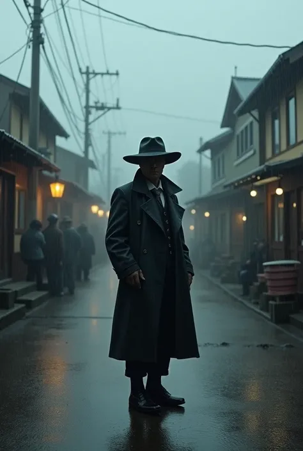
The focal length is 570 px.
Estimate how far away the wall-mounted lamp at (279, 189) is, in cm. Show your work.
Endpoints: (278, 182), (278, 195)
Real size ≈ 31.8 cm
Apparent size = 195 − 182 = 13 px
Depth = focal length × real size ÷ apparent size = 570 × 31.8 ÷ 13 = 1394.3 cm
